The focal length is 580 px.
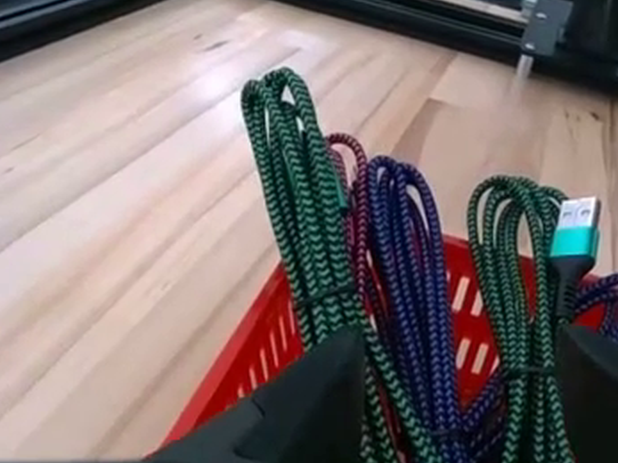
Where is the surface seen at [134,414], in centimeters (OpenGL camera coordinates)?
(-5.7, -6.1, -20.2)

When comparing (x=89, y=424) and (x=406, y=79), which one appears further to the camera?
(x=406, y=79)

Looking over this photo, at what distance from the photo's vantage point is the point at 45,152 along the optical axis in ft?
1.059

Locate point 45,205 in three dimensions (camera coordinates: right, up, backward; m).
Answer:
(-0.118, 0.011, -0.287)

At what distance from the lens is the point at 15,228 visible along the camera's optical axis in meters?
0.273

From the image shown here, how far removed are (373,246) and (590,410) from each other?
0.090 metres

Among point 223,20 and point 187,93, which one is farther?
point 223,20

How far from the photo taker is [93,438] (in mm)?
194

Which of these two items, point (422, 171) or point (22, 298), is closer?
point (22, 298)

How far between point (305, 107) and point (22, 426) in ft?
0.442

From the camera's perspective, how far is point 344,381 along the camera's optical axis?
0.083 metres

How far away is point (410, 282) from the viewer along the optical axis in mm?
163

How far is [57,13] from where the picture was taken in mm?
436

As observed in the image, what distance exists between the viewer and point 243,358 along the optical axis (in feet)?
0.513

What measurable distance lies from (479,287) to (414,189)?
0.039 meters

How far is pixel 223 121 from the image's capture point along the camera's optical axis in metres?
0.366

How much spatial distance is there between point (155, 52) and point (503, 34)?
295mm
